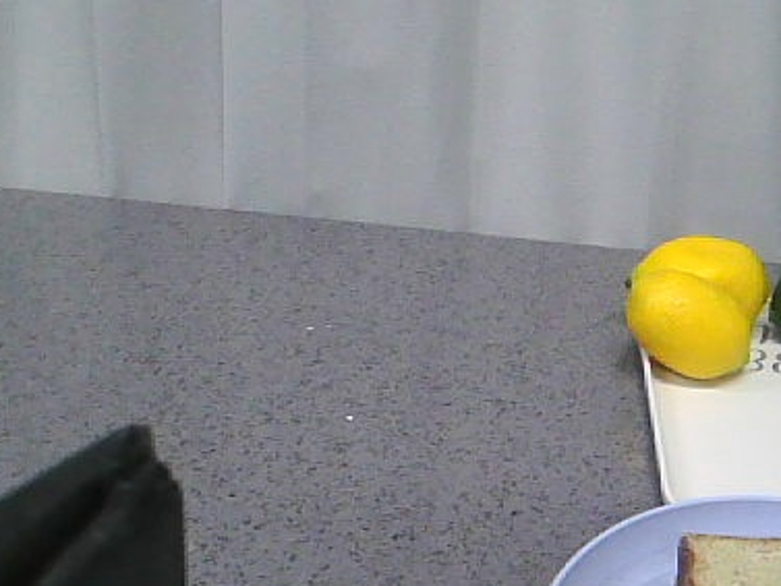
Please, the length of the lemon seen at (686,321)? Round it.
The overall length of the lemon seen at (686,321) works out to 0.08 meters.
